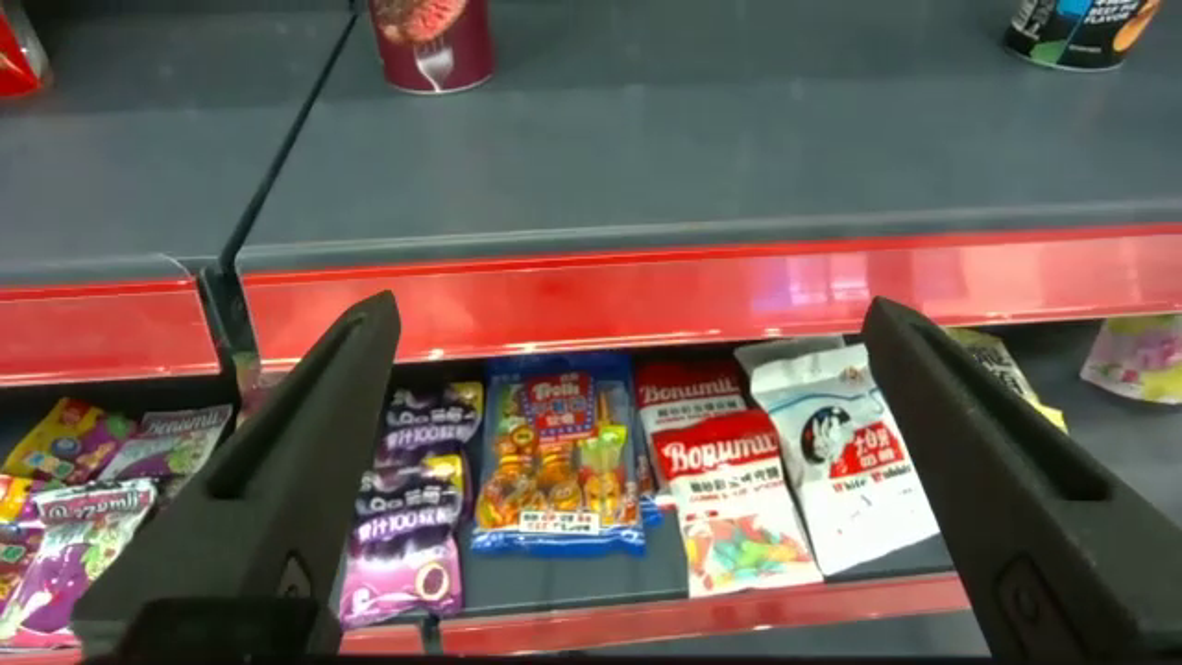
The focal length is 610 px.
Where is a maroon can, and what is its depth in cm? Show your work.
Location: (433, 30)
Opposite edges: (379, 47), (492, 47)
Apparent size = 492 - 379 = 113 px
Actual size ≈ 6.1 cm
Depth = focal length * actual size / apparent size = 610 * 6.1 / 113 = 32.9 cm
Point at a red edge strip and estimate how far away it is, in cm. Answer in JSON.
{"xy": [859, 601], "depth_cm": 57.4}
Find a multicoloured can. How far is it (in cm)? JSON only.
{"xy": [1068, 34], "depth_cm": 34.8}
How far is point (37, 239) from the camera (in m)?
0.25
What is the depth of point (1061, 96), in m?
0.33
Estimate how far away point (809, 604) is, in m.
0.57
